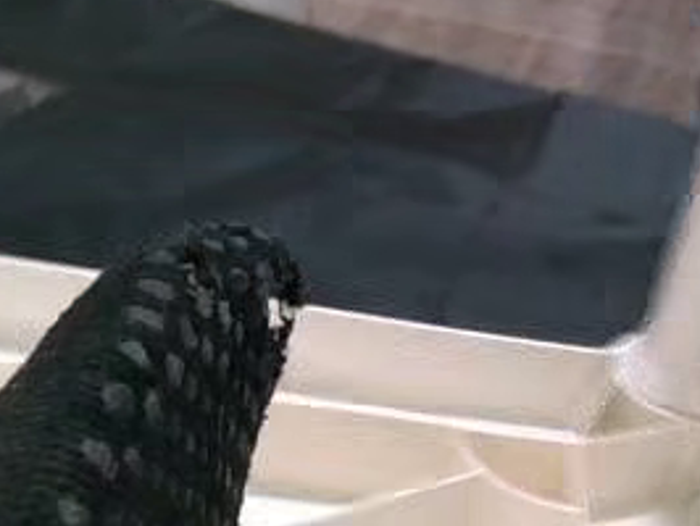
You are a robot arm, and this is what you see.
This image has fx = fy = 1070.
Q: How far away from the viewer does point x=551, y=177 sit?
A: 21.5 inches
Q: More than 2 inches between the camera and point x=85, y=332? Write 1 for yes and 0 for no.
A: 1
Q: Which would the camera see as farther away: point x=422, y=177 or point x=598, y=67?
A: point x=598, y=67
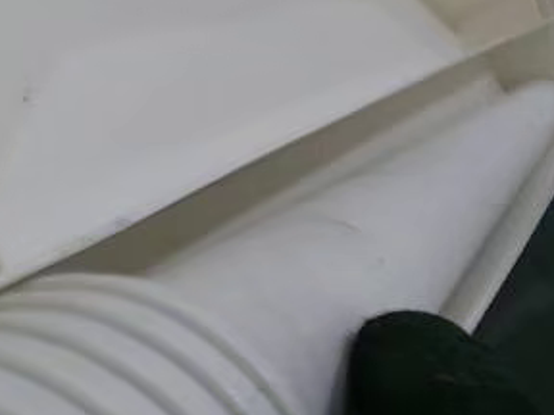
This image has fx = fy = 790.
Q: How far away from the viewer does point x=449, y=342 sit?
A: 3.3 inches
Q: More than 1 inch between the camera and point x=231, y=337? Write 1 for yes and 0 for no.
A: 1
Q: Which would the camera see as farther away: point x=370, y=408 or point x=399, y=269?
A: point x=399, y=269
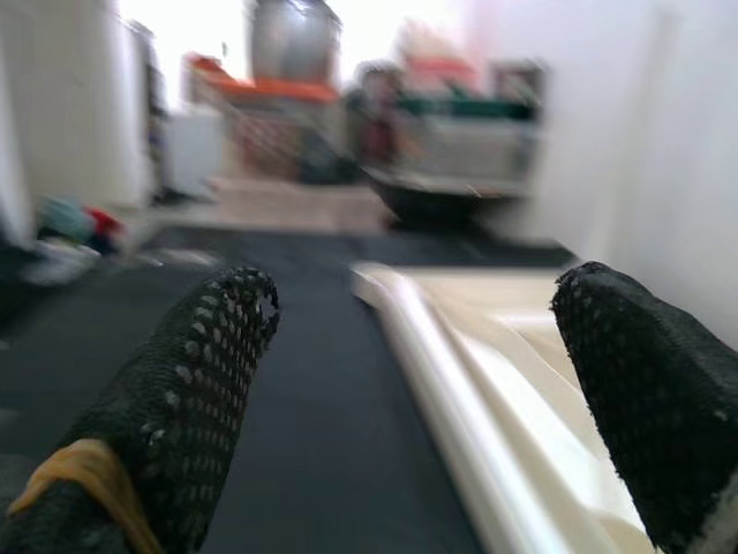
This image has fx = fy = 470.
Q: How far away from the viewer does point x=248, y=353 sit?
A: 3.4 inches
Q: More than 1.4 inches between the camera and point x=657, y=464? Write 1 for yes and 0 for no.
A: 1
Q: Which would the camera see as farther away: point x=645, y=448 or point x=430, y=377?
A: point x=430, y=377
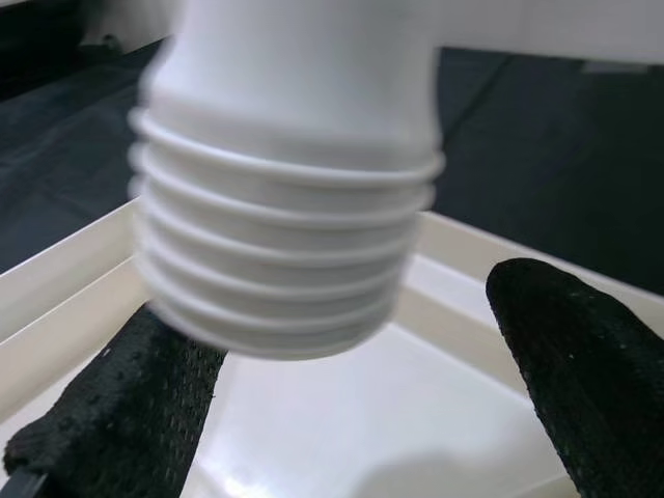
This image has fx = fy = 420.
Q: How far away from the viewer does point x=174, y=470 sit?
A: 2.7 inches
Q: More than 0.95 inches between the camera and point x=213, y=175? Write 1 for yes and 0 for no.
A: 1
Q: Which would the camera see as farther away: point x=265, y=229 or point x=527, y=368?
A: point x=527, y=368
